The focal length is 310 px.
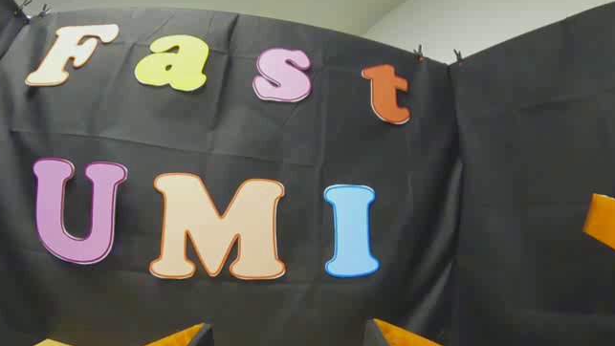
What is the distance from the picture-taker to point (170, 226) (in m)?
0.653

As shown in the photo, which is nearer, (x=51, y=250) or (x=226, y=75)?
(x=51, y=250)

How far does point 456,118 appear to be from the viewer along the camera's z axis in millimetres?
1047

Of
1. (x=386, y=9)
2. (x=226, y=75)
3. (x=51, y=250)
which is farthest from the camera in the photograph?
(x=386, y=9)

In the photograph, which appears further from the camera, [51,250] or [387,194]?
[387,194]

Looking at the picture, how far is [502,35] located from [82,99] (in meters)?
1.596

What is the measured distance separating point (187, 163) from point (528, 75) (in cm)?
111.8

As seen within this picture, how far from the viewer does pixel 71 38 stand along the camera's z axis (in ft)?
2.254

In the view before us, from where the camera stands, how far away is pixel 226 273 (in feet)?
2.190

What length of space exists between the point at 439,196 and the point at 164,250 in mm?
813

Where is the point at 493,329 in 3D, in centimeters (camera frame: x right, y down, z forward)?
(56.8, 51.2, 67.7)

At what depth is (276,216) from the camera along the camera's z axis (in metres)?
0.739

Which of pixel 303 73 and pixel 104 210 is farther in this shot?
pixel 303 73

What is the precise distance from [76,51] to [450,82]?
4.369ft

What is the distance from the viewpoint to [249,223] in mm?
709

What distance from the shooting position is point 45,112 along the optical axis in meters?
0.611

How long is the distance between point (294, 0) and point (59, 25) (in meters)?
1.749

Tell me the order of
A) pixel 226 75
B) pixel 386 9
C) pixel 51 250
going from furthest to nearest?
pixel 386 9
pixel 226 75
pixel 51 250

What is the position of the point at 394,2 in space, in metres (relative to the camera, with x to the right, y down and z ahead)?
(0.678, -1.487, 1.936)

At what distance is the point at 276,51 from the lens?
868 mm

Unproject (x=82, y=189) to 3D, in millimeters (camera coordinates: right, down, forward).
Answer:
(-551, 37, 606)

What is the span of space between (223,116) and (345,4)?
188.3cm

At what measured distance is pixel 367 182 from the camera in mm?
839
